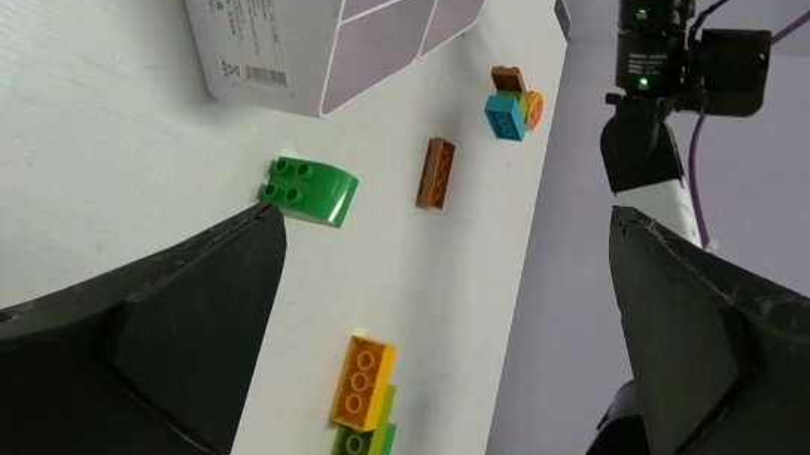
> Does the green lego at x=308, y=191 measure less than 20 mm from side to side?
nope
> How far back from the lens is the blue lego at x=504, y=113 (mm)? Answer in a sentence.
The blue lego at x=504, y=113 sits 653 mm from the camera.
> How much distance separates the camera from the green brick at x=359, y=451 (mm)? Answer in a sentence.
The camera's distance to the green brick at x=359, y=451 comes out to 448 mm.
> How long is the green lego at x=308, y=191 at its longest point (mm)? Answer in a sentence.
At full length, the green lego at x=308, y=191 measures close to 50 mm.
